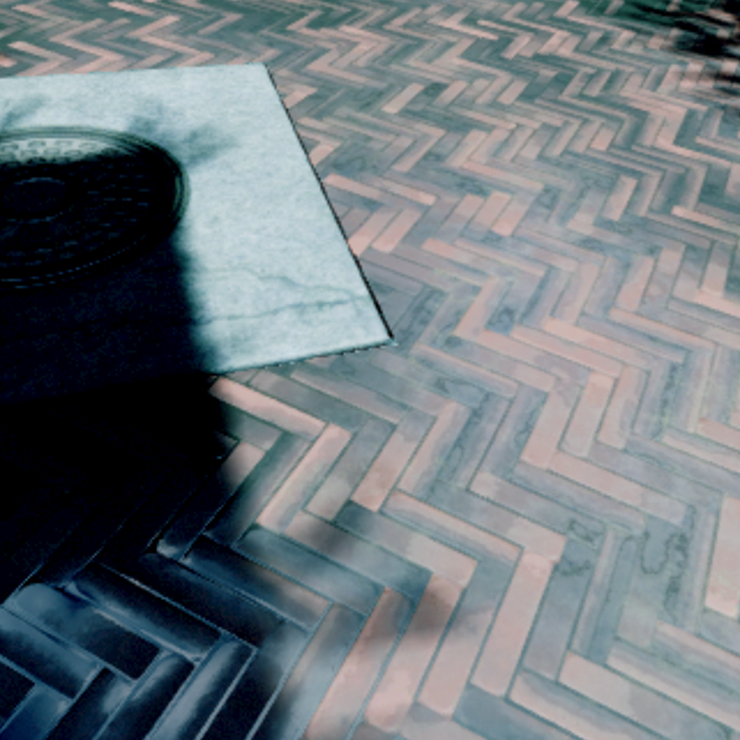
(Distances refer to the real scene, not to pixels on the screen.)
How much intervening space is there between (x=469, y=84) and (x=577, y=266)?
148 centimetres

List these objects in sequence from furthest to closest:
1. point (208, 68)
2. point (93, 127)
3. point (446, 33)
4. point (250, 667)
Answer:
point (446, 33) → point (208, 68) → point (93, 127) → point (250, 667)

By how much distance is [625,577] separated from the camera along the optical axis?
5.80 feet

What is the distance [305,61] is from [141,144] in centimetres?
111

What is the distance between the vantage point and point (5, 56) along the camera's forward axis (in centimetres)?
351

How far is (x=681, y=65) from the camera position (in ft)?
12.9

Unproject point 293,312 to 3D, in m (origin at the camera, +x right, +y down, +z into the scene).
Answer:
(-0.24, -0.19, 2.34)

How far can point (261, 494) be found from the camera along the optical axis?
6.18ft

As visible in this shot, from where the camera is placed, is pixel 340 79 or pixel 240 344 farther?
pixel 340 79

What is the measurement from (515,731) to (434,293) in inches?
53.5

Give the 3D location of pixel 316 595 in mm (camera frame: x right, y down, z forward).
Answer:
(-116, 501, 1705)

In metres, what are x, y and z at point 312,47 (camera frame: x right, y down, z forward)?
(-0.30, -1.71, 3.80)

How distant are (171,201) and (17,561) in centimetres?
145

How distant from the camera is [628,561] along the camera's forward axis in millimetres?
1800

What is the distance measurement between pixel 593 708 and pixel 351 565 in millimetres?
597

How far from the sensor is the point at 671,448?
2.05 meters

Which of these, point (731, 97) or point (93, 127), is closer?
point (93, 127)

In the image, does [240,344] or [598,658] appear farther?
[240,344]

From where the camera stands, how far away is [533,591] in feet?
5.68

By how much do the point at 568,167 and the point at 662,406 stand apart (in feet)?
4.45

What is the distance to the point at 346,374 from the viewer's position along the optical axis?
218 centimetres

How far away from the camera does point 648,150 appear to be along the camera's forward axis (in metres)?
3.23

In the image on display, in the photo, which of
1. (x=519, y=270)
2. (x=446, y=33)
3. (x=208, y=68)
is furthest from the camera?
(x=446, y=33)
